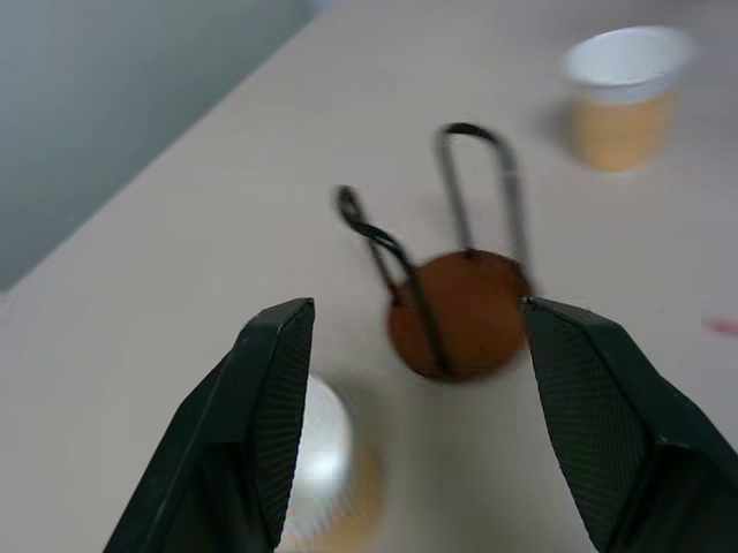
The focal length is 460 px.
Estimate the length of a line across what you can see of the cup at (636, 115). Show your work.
Actual span ≈ 9.5 cm
Endpoints: (625, 29), (643, 163)
Span in pixels = sqrt((643 - 625)^2 + (163 - 29)^2) = 135 px
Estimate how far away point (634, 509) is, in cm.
6.4
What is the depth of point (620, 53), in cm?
31.8
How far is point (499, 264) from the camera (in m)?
0.317
